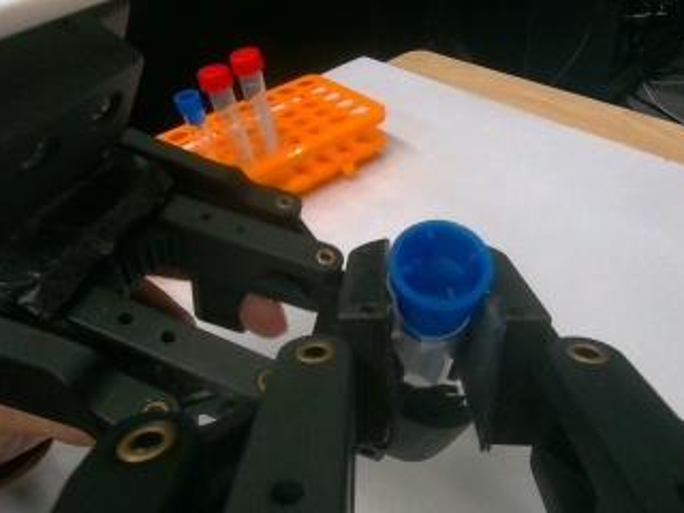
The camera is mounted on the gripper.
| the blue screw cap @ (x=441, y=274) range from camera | 9 cm |
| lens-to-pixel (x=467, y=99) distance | 49 cm |
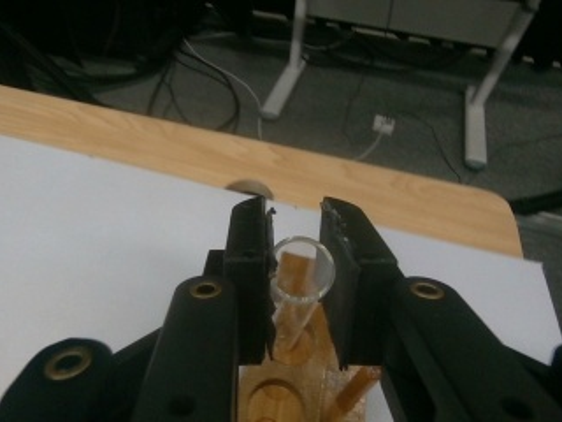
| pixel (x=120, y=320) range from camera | 25 cm |
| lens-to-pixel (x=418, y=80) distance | 171 cm |
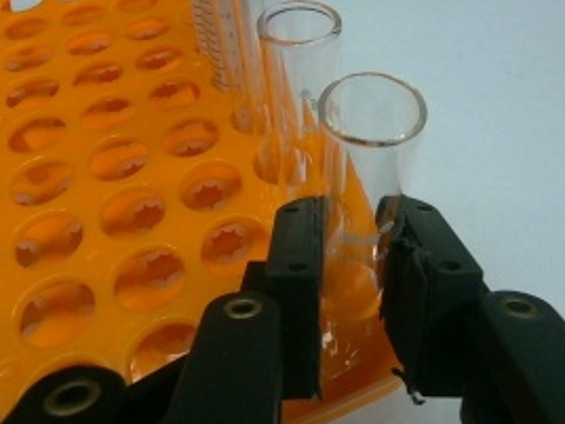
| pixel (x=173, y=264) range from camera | 12 cm |
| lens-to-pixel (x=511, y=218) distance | 18 cm |
